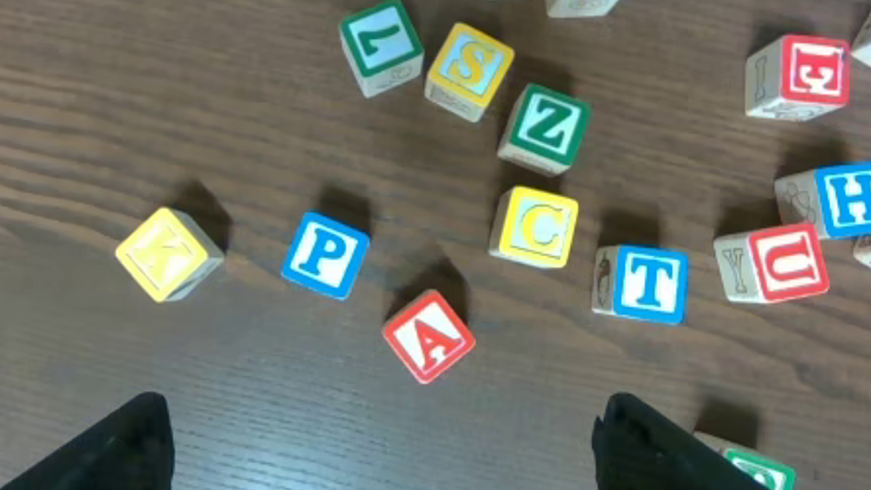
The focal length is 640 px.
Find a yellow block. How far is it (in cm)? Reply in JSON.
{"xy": [162, 252], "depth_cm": 27.5}
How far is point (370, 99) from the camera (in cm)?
31.3
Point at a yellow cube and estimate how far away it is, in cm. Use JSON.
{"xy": [476, 58], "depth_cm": 28.4}
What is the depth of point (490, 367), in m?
0.30
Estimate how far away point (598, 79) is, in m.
0.31
